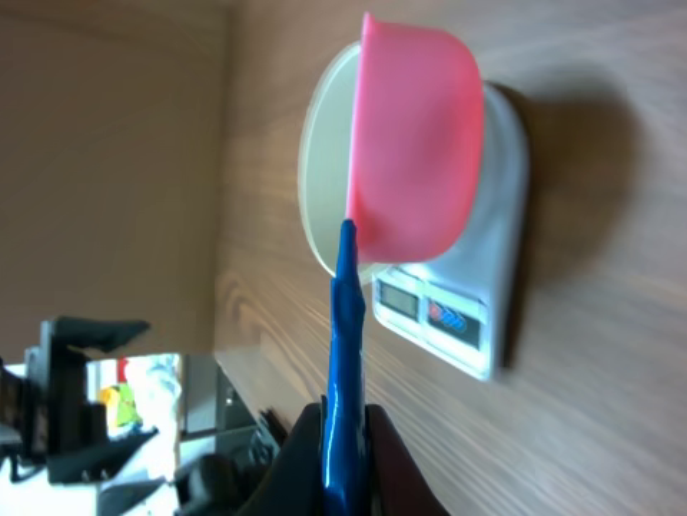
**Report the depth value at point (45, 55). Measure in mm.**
860 millimeters

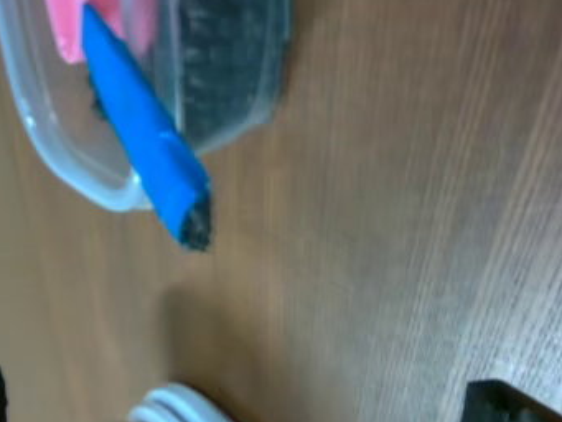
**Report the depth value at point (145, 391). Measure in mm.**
450 millimeters

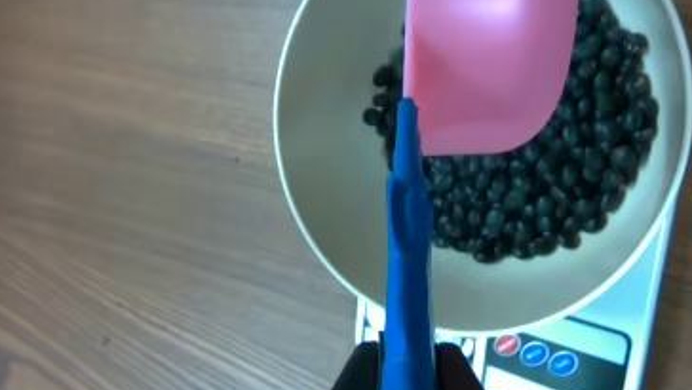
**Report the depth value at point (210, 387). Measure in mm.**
453 millimeters

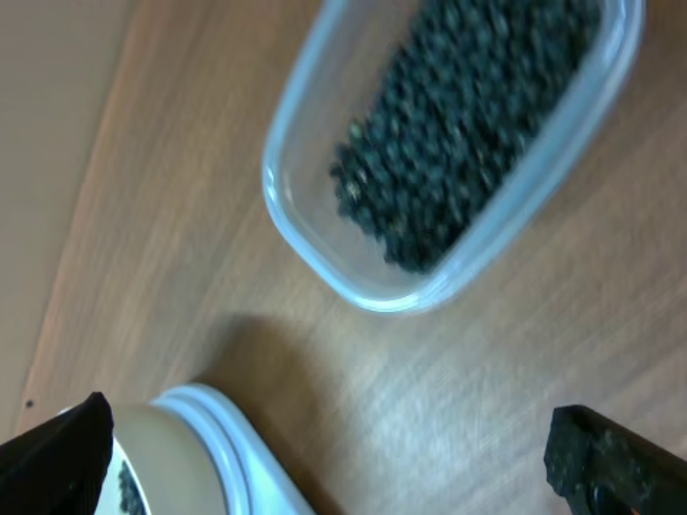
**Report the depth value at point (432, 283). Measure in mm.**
179 millimeters

